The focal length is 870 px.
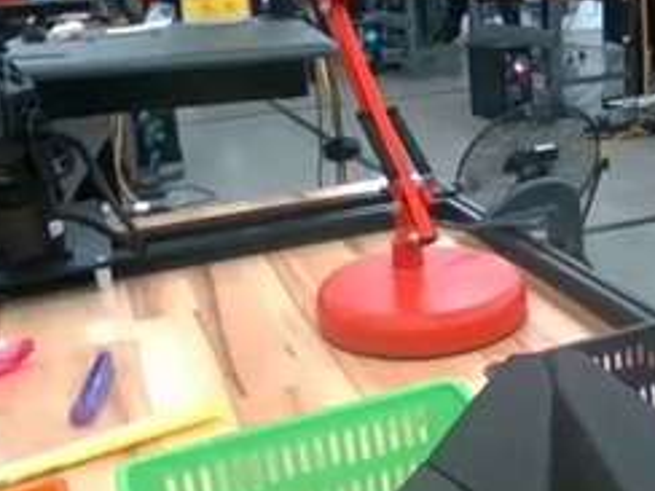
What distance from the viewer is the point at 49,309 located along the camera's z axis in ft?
2.371

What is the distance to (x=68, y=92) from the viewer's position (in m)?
1.055

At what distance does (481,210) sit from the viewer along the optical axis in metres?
0.788

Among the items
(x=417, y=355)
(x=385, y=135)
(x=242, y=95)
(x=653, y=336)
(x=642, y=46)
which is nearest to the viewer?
(x=653, y=336)

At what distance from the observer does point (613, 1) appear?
4.663 meters

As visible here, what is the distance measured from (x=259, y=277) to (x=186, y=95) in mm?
409

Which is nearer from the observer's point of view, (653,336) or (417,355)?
(653,336)

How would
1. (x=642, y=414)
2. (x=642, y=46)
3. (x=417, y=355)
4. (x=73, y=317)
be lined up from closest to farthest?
1. (x=642, y=414)
2. (x=417, y=355)
3. (x=73, y=317)
4. (x=642, y=46)

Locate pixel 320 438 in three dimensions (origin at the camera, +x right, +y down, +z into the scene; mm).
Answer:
(-1, 86, 393)

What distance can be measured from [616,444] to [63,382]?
556mm

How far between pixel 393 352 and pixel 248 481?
0.199 meters

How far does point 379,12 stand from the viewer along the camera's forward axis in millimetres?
5653

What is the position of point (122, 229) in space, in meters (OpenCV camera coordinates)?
(-0.180, -0.015, 0.825)

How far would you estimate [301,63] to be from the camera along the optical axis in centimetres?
108.7

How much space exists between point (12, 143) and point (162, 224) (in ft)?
0.576

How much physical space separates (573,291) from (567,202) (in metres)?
0.169

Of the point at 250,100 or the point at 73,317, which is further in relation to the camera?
the point at 250,100

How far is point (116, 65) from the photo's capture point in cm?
105.6

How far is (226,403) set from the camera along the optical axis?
536 millimetres

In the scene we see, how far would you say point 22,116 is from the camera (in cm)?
71.4

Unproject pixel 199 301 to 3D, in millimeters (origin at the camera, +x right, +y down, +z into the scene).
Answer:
(-95, 44, 701)

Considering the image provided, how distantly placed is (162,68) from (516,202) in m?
0.496

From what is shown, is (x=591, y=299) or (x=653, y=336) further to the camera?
(x=591, y=299)
